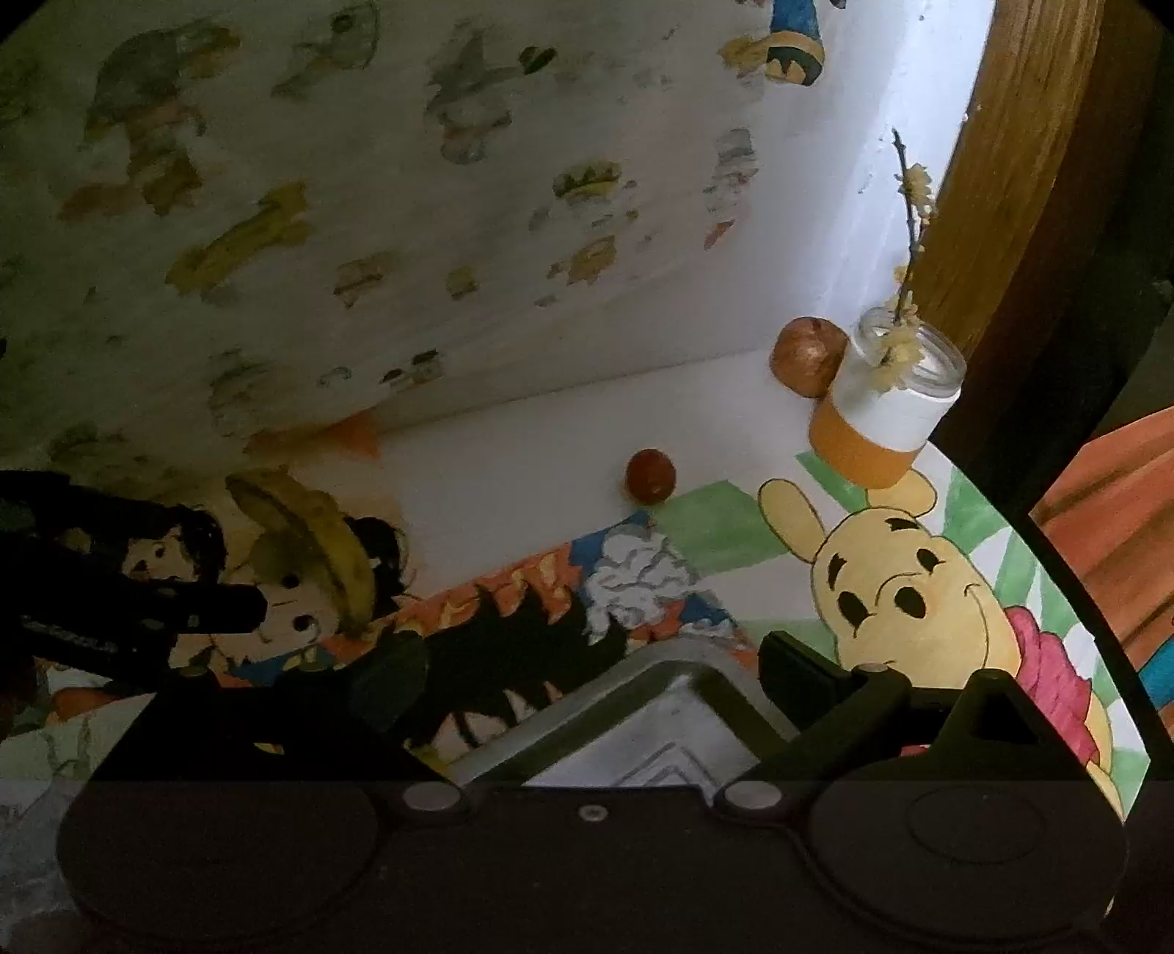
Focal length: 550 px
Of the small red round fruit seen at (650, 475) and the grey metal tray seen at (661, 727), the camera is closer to the grey metal tray.
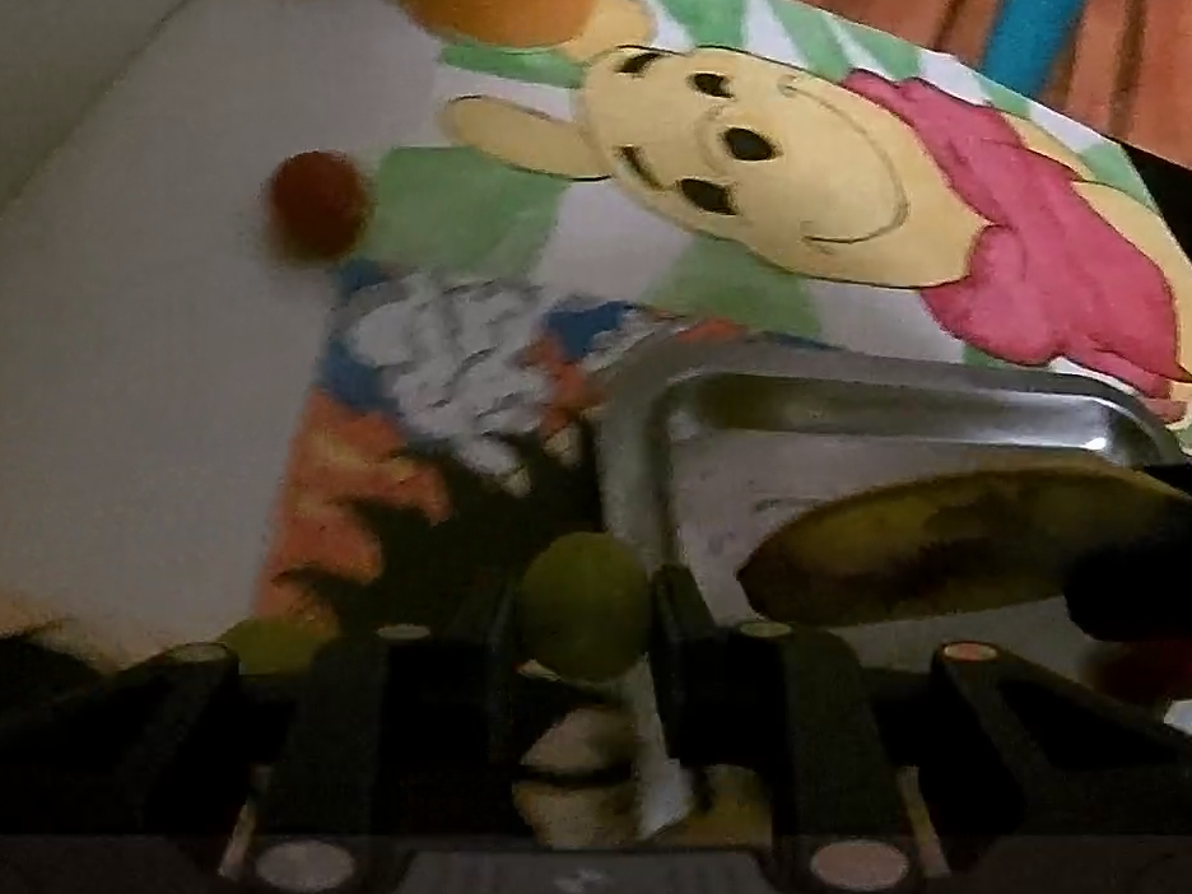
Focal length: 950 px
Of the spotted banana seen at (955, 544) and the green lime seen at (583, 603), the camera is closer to the green lime.
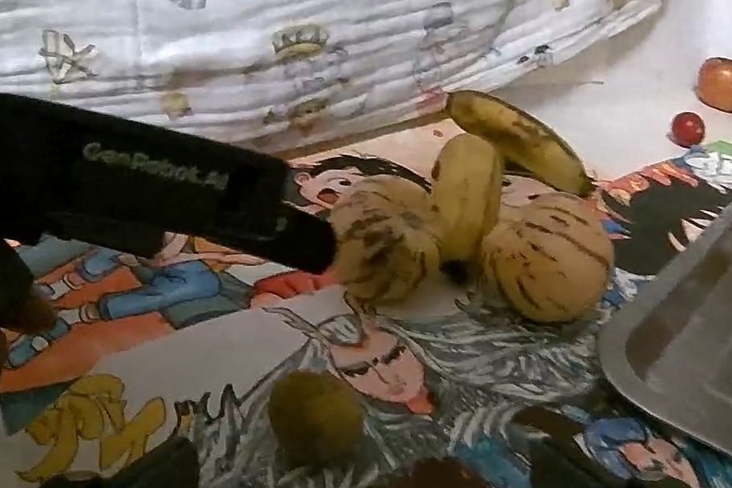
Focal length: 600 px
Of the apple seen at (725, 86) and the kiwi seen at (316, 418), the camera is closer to the kiwi.
